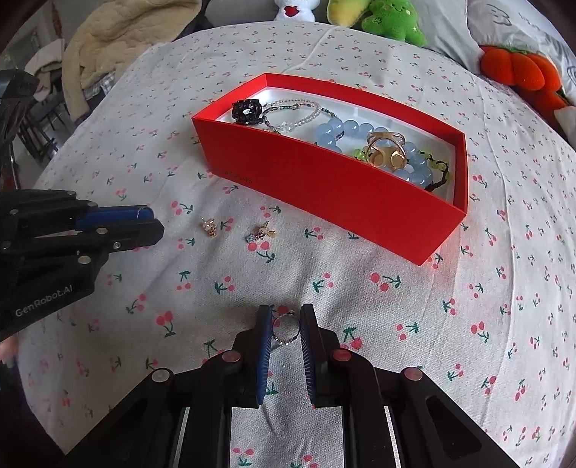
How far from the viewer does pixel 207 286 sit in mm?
134

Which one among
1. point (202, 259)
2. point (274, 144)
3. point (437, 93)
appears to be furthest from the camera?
point (437, 93)

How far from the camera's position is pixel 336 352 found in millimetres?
78

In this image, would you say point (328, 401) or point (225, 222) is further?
point (225, 222)

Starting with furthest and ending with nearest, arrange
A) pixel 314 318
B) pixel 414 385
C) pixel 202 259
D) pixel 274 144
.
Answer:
pixel 202 259 → pixel 274 144 → pixel 314 318 → pixel 414 385

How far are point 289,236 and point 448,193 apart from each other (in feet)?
0.340

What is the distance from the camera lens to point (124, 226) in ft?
0.376

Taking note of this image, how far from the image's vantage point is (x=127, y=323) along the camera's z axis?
0.382 feet

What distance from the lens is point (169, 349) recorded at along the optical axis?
10.9cm

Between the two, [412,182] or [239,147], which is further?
[239,147]

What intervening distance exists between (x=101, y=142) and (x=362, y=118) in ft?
1.103

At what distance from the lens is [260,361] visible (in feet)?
0.246

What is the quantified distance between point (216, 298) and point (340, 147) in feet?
0.402

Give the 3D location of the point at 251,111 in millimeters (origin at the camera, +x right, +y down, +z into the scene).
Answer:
(-25, -87, 146)

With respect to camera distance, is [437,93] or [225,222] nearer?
[225,222]

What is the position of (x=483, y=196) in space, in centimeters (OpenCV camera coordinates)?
(18.4, -4.0, 16.1)

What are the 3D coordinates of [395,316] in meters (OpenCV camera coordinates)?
(0.061, 0.046, 0.117)

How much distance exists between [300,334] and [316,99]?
0.576 feet

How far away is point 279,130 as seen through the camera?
0.143 m

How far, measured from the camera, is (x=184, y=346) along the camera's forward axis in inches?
4.39

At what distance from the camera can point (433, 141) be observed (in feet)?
0.454

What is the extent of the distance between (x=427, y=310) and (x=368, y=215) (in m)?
0.068
